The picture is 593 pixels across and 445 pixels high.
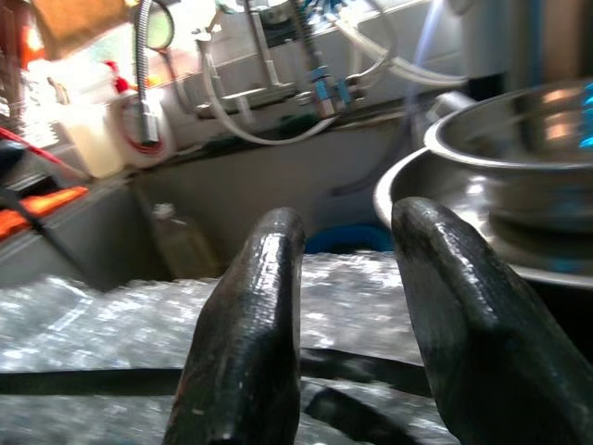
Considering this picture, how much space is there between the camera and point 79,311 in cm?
20.0

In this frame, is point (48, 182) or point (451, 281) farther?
point (48, 182)

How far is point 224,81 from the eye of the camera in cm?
60.6

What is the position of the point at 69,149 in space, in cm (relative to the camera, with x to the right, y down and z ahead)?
(-43.5, -13.2, 70.1)

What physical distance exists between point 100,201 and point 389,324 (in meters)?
0.599

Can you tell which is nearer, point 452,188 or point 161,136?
point 452,188

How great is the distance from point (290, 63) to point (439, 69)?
0.212m

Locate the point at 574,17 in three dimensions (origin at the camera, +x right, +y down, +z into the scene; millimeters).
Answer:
(197, -141, 253)

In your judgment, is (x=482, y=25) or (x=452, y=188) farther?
(x=482, y=25)

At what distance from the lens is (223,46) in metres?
0.587

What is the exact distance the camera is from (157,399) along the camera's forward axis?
0.462ft

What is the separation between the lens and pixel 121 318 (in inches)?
7.17

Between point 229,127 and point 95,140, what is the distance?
0.316 m

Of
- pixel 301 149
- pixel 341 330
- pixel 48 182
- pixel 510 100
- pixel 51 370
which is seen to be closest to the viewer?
pixel 341 330

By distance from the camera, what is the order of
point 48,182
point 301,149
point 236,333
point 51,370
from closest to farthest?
1. point 236,333
2. point 51,370
3. point 301,149
4. point 48,182

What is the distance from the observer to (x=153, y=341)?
159 mm

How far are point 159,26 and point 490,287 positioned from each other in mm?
678

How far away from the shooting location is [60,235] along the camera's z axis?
53.4 cm

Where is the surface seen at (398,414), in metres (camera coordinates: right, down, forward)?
(0.032, 0.060, 0.109)

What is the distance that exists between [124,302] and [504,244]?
19.7 centimetres

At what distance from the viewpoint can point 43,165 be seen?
679 millimetres

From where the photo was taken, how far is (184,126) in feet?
2.202

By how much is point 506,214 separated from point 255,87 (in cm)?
49.9
